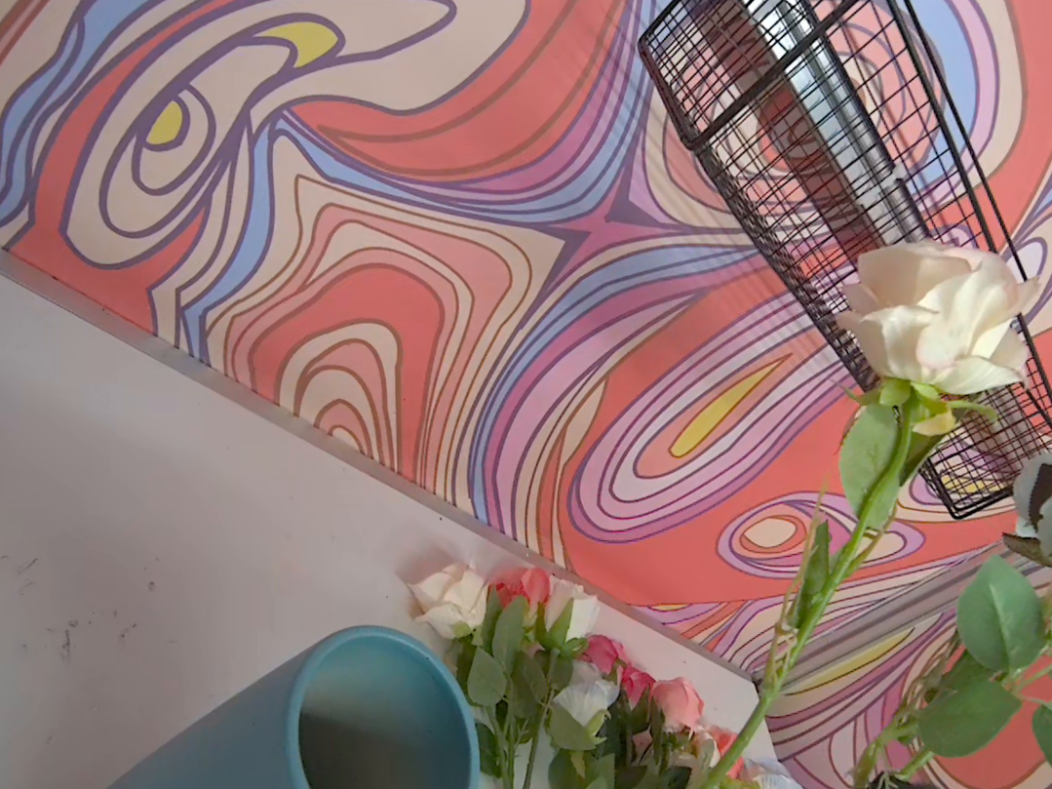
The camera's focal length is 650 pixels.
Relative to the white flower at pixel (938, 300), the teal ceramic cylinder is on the left in the image.
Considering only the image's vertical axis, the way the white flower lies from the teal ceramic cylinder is up.
